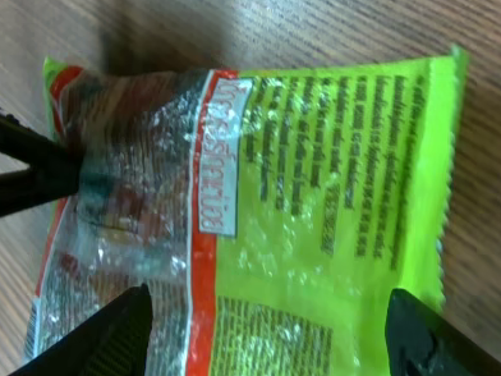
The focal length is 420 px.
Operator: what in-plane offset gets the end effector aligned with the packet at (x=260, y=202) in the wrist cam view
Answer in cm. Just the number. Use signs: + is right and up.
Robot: -0.2, 0.9
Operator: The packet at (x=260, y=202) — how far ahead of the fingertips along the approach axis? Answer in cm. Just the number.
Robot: 3.2
